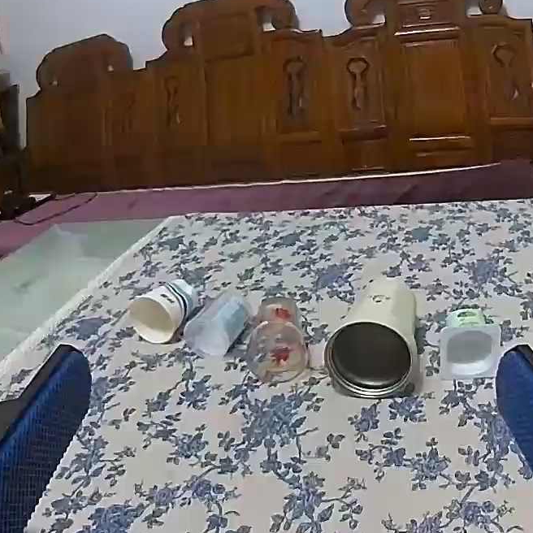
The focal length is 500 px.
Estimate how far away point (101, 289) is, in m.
0.813
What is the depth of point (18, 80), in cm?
210.7
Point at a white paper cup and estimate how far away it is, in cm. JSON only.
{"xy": [158, 315], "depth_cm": 62.9}
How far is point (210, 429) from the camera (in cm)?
47.0
